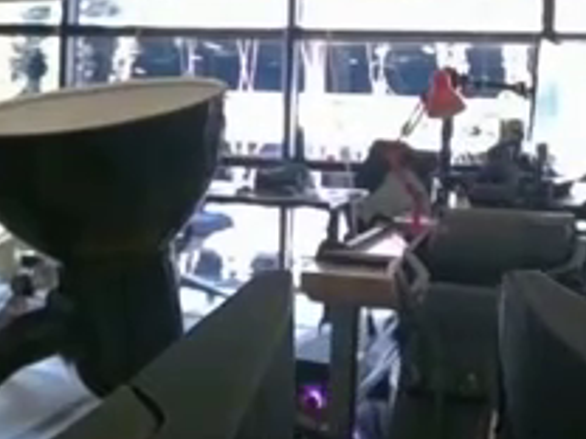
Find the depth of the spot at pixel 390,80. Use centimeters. About 415 cm
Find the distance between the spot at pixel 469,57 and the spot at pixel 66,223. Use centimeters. About 382 cm
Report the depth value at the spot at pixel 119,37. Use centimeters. About 446 cm
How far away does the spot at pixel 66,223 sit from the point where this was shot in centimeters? About 40 cm
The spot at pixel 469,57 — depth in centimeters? About 404 cm
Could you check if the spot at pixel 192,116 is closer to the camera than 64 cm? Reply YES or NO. YES
